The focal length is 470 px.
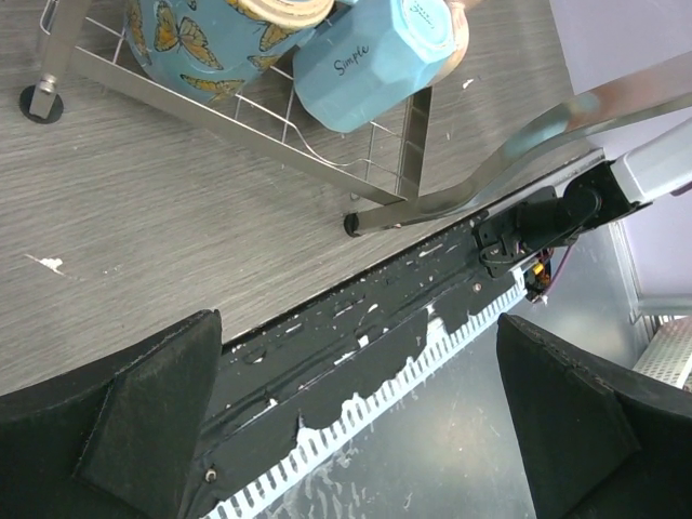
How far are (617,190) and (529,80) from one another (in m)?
0.263

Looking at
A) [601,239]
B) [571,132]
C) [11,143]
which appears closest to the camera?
[571,132]

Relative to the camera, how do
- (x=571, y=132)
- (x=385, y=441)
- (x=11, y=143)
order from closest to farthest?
(x=571, y=132) < (x=11, y=143) < (x=385, y=441)

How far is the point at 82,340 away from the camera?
0.312m

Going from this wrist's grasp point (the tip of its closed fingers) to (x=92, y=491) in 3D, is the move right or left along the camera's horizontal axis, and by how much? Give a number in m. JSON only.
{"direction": "left", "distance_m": 0.047}

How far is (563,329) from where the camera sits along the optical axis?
0.663 meters

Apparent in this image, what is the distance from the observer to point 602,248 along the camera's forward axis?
2.491ft

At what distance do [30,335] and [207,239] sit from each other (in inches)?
5.14

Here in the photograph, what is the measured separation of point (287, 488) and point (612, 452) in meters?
0.358

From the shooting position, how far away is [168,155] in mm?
356

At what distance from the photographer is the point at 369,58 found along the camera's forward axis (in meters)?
0.313

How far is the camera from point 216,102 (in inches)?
12.94

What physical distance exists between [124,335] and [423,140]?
0.941 ft

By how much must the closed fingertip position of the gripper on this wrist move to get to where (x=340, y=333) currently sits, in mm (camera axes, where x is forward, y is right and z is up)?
(284, -9, -50)

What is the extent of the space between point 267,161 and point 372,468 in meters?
0.298

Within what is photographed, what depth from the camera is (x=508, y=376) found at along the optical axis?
0.437ft

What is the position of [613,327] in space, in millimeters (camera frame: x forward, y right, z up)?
(759, 449, -113)

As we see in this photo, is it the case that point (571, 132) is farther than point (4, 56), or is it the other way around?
point (4, 56)

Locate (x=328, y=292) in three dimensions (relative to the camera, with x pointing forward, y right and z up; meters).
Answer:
(0.435, -0.016, -0.031)

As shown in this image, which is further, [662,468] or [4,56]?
[4,56]

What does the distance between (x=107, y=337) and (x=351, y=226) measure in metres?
0.226

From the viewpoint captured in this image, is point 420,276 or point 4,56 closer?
point 4,56

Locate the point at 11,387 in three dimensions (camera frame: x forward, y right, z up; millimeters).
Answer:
(288, -202, -78)

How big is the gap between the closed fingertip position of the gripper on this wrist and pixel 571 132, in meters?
0.153

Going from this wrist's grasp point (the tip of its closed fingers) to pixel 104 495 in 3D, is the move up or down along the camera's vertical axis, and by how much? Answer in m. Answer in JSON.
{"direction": "down", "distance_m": 0.023}

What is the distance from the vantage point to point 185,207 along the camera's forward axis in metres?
0.361

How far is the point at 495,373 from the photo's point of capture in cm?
56.1
